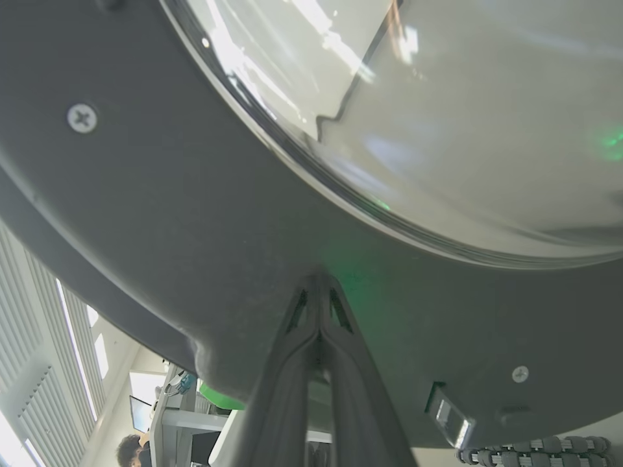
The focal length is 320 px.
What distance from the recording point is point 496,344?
0.13 meters

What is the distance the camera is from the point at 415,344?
12.7 centimetres

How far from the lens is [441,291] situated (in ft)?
0.42

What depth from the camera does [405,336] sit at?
12.7 centimetres

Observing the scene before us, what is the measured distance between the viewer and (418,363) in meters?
0.13

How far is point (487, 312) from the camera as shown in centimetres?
12.9
